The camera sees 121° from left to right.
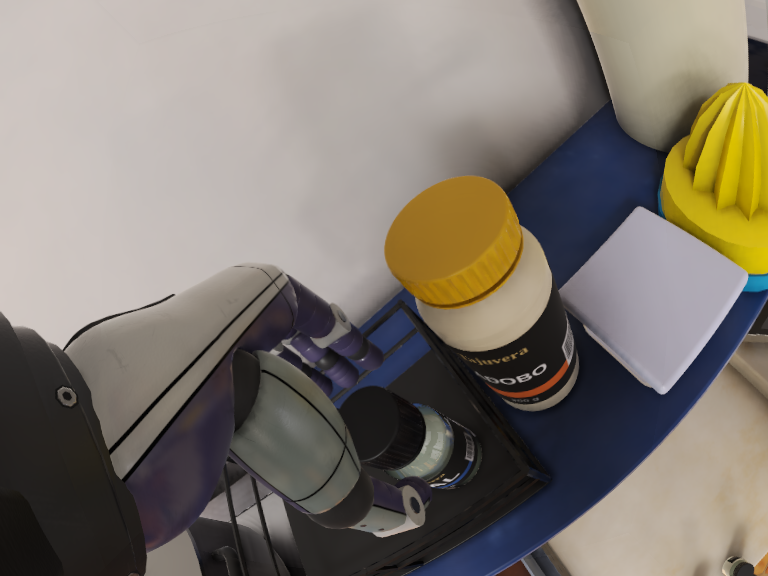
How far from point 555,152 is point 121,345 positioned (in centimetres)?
37.9

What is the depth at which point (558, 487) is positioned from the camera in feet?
0.57

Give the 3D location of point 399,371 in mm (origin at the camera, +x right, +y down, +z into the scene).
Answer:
(13, 69, 292)

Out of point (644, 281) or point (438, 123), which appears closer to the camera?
point (644, 281)

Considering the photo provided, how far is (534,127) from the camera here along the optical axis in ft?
1.02

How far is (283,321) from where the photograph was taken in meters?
0.11

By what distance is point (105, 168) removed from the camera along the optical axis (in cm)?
18.9

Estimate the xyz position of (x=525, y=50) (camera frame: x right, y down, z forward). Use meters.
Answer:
(0.128, -0.215, 0.261)

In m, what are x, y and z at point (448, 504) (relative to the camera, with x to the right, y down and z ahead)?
(0.042, 0.140, 0.203)

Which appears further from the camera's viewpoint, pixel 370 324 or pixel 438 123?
pixel 370 324

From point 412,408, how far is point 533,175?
266 mm

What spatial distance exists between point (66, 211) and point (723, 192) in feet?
1.43

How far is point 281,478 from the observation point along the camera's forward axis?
0.08 metres

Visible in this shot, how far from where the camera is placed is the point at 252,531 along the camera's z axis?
1.077ft

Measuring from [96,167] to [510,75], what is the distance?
1.116 ft

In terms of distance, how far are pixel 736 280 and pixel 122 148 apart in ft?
1.26

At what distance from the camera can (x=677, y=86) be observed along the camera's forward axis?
0.593ft

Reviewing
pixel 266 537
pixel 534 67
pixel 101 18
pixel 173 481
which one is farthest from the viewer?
pixel 534 67

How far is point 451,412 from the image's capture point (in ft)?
0.79

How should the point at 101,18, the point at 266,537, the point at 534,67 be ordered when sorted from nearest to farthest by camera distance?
the point at 101,18 < the point at 266,537 < the point at 534,67

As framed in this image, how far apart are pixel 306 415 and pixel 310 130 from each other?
21.7 centimetres

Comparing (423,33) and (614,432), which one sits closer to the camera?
(614,432)

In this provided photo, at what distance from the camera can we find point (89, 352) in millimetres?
50
